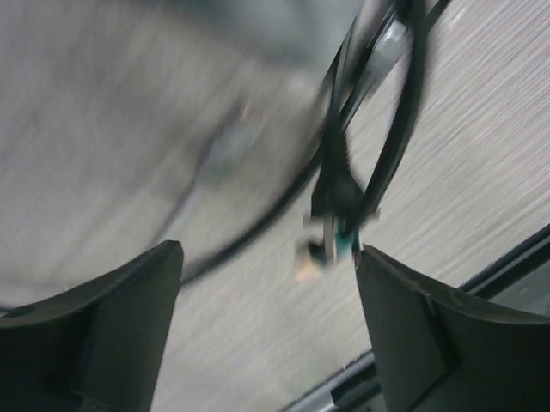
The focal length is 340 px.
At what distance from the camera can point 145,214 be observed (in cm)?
16.9

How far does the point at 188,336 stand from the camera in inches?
8.88

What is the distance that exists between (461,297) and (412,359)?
0.070ft

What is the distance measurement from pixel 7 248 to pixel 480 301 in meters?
0.20

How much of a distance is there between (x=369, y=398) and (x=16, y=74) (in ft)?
1.17

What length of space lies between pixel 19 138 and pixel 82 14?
5.8 centimetres

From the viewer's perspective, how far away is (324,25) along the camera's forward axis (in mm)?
138

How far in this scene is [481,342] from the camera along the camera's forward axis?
0.199ft

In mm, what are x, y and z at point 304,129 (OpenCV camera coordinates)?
(14, -38, 161)

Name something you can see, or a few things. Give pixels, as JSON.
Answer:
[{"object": "plug", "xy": [329, 241]}]

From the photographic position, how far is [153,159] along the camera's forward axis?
0.15m

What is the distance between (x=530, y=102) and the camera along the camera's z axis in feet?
0.58

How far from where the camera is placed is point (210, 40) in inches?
5.22

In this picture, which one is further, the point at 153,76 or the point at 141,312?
the point at 153,76

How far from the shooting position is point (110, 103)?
138 mm

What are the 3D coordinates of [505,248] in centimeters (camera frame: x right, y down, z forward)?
(16.6, 2.9, 24.2)

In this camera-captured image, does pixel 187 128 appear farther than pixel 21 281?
No
